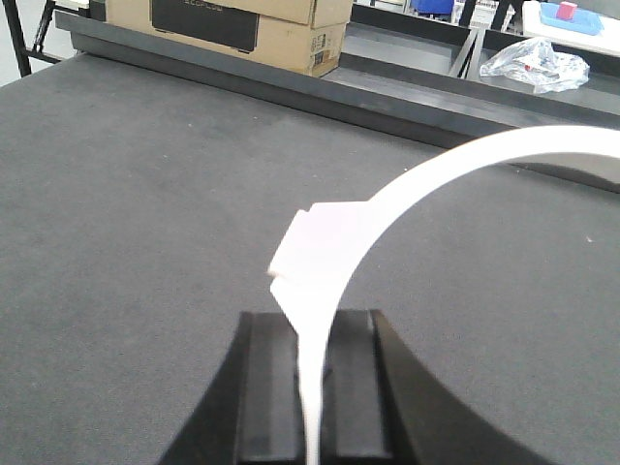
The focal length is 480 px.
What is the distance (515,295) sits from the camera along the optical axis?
64.7 cm

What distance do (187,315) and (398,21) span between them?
5.488ft

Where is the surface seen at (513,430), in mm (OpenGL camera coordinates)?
(205, -216, -486)

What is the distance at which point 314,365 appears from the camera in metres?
0.093

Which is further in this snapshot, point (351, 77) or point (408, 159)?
point (351, 77)

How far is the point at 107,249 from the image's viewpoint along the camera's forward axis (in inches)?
24.45

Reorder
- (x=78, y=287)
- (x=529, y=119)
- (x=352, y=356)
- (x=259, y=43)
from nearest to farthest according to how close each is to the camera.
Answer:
(x=352, y=356) < (x=78, y=287) < (x=259, y=43) < (x=529, y=119)

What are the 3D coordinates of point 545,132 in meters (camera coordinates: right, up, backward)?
(0.056, 0.020, -0.115)

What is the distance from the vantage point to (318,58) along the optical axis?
3.365ft

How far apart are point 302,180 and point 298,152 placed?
0.297 ft

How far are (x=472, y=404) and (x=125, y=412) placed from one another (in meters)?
0.343

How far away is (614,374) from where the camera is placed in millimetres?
556

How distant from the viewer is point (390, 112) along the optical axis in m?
0.959

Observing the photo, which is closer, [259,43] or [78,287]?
[78,287]

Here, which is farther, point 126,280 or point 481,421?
point 126,280

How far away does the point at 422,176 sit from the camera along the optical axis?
0.386 feet

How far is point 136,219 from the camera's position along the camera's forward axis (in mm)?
675

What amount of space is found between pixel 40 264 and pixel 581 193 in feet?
2.905

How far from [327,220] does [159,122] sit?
84.6 centimetres

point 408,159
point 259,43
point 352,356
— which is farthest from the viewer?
point 259,43

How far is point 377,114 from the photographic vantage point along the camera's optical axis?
974 mm

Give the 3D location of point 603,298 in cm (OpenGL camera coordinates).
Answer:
(40.0, -11.3, -66.1)
